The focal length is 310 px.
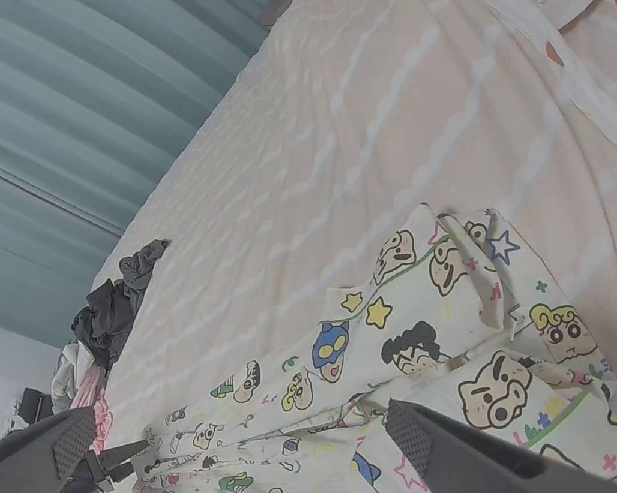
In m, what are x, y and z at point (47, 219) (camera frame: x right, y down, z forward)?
(-1.513, -0.178, 1.405)

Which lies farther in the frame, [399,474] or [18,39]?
[18,39]

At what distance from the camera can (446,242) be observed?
0.219m

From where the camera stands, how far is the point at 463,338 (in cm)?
18.6

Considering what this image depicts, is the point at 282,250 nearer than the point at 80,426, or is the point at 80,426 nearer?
the point at 80,426

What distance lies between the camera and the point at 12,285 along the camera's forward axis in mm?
1573

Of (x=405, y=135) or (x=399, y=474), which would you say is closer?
(x=399, y=474)

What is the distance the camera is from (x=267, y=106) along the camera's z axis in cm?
68.0

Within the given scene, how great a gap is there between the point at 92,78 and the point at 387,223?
149.6 centimetres

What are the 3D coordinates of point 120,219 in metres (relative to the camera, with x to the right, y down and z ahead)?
(-1.082, -0.169, 1.579)

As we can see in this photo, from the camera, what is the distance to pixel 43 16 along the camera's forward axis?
0.823 m

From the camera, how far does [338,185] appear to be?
366mm

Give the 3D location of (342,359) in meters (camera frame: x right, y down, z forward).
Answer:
(0.031, 0.094, 0.255)

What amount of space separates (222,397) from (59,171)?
162.9 cm

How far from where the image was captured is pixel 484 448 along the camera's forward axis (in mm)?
62

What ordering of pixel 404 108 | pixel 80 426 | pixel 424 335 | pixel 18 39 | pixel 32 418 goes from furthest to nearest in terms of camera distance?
pixel 32 418
pixel 18 39
pixel 404 108
pixel 424 335
pixel 80 426

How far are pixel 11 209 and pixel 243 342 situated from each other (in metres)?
1.881

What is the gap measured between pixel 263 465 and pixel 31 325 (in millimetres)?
2770

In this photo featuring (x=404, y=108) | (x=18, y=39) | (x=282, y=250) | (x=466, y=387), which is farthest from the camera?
(x=18, y=39)

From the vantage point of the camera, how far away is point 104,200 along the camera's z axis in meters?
1.476

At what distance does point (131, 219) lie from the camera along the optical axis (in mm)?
1608

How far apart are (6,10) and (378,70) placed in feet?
5.346

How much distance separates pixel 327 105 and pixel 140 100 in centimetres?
126.8
